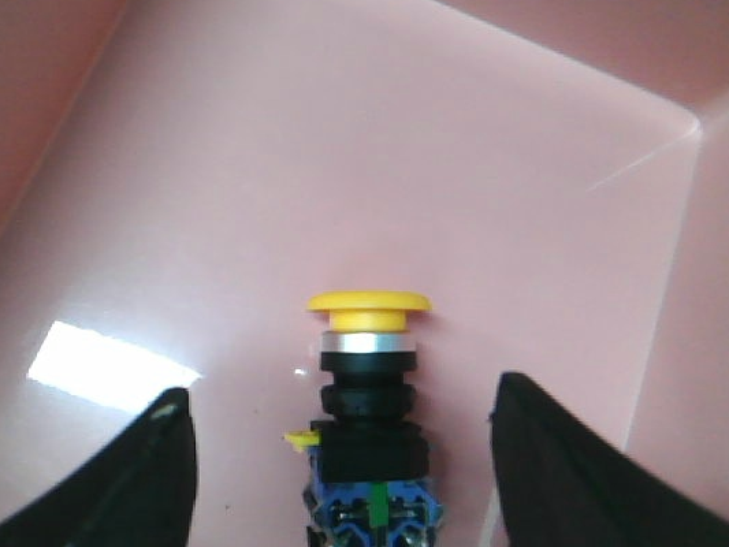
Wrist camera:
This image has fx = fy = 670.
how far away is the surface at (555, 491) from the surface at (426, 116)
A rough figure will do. About 176 millimeters
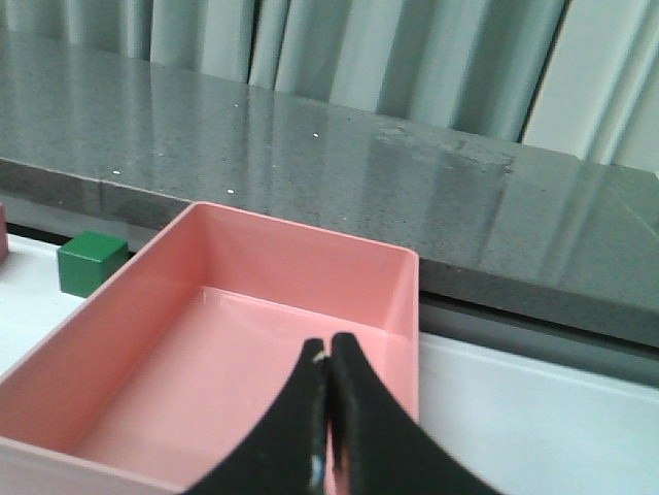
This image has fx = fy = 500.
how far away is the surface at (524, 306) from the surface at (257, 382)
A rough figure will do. About 286 millimeters
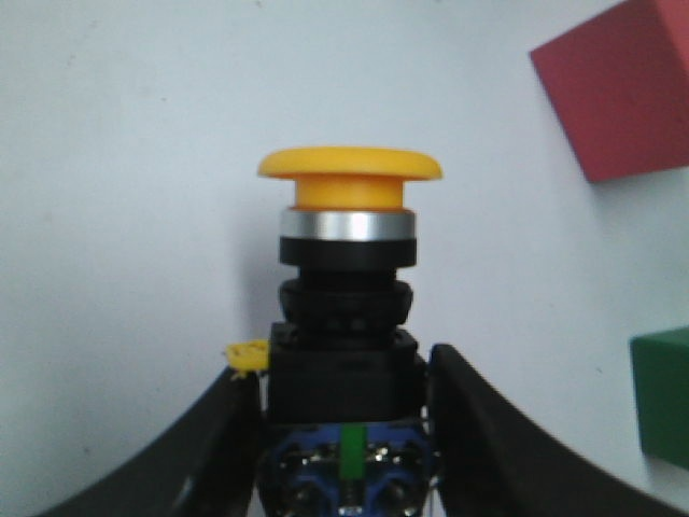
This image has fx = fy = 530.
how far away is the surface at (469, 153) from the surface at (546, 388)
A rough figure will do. About 102 millimeters
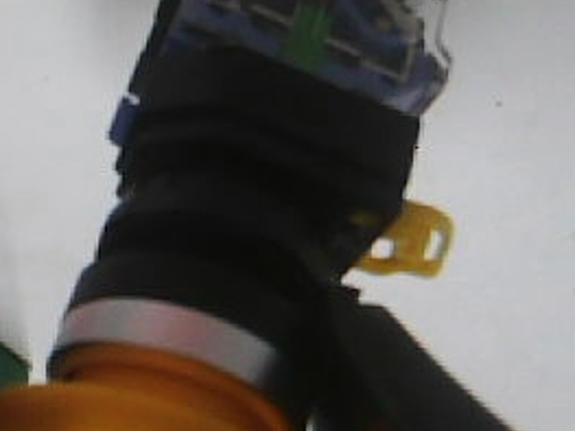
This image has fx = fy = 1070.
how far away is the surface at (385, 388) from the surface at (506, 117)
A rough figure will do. About 78 millimeters
